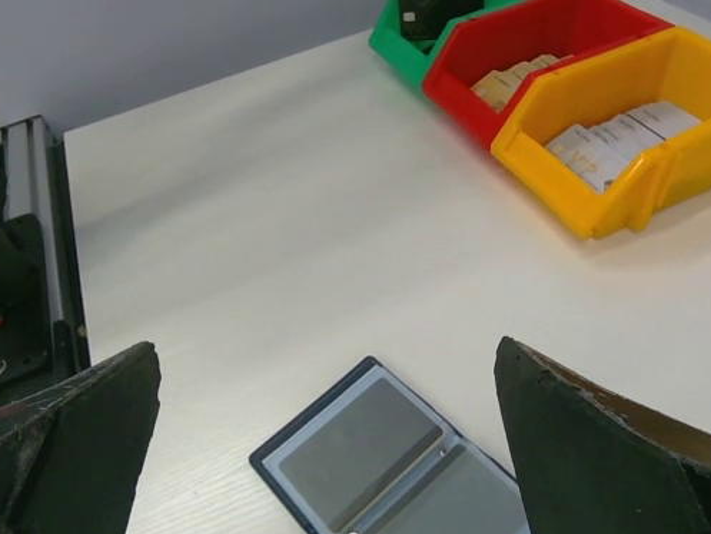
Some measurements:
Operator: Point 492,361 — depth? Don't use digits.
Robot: fourteen inches
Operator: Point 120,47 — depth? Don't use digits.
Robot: twenty-six inches
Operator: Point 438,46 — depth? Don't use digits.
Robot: twenty-one inches
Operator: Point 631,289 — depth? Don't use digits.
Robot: fifteen inches
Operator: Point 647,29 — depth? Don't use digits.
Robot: nineteen inches
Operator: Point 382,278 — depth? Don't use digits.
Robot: seventeen inches
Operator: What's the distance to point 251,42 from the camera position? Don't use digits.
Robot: twenty-nine inches
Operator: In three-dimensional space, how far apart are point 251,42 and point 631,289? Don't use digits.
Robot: twenty-two inches
